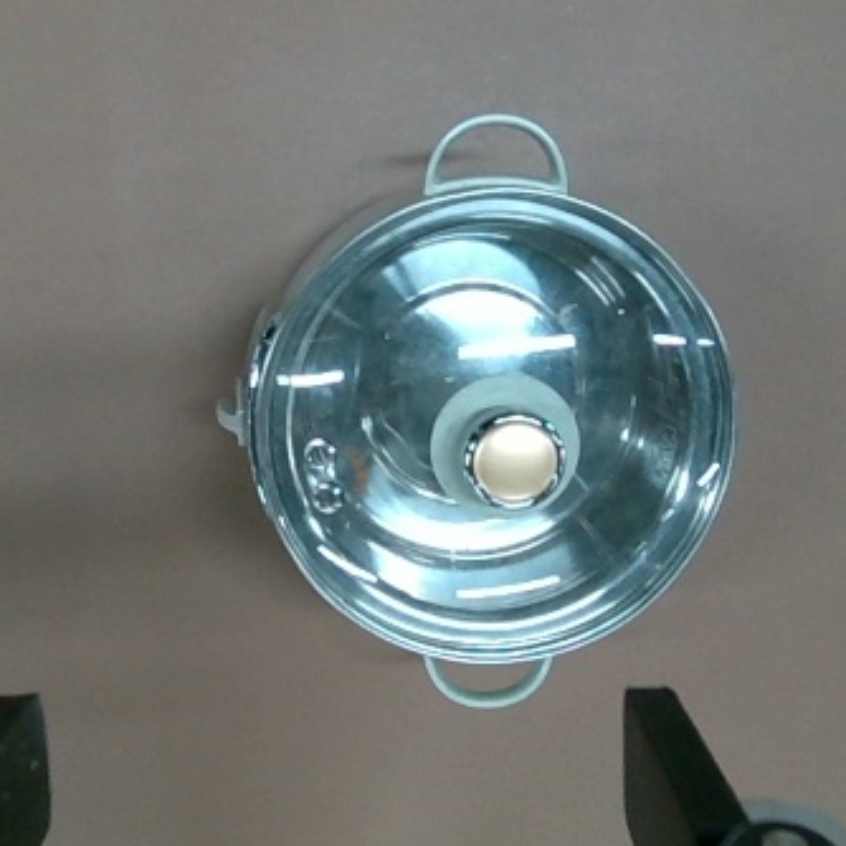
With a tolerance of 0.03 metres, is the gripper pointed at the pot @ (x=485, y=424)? No
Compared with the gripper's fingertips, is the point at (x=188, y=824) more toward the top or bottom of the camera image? The point at (x=188, y=824) is nearer the bottom of the camera image than the gripper's fingertips.
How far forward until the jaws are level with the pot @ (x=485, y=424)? Around 0.282 metres to go.
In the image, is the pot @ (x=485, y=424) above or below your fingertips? In the image, the pot @ (x=485, y=424) is above the fingertips.
